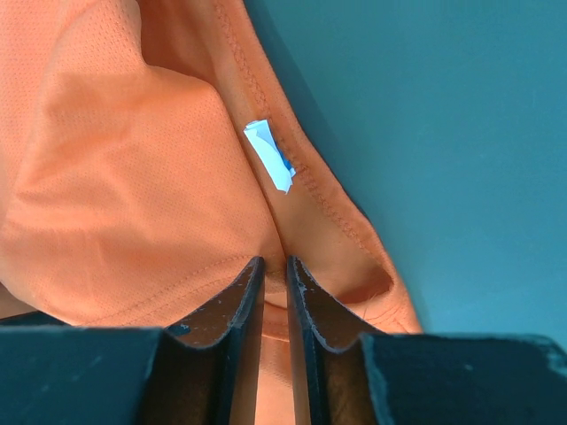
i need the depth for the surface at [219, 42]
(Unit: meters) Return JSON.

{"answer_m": 0.118}

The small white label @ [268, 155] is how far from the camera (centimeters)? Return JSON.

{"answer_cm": 12.3}

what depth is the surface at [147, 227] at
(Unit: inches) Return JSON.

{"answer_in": 6.0}

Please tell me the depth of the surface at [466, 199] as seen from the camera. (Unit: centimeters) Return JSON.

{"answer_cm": 12.6}

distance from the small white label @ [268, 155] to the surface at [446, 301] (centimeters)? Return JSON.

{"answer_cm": 9.6}

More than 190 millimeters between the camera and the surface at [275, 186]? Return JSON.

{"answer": false}

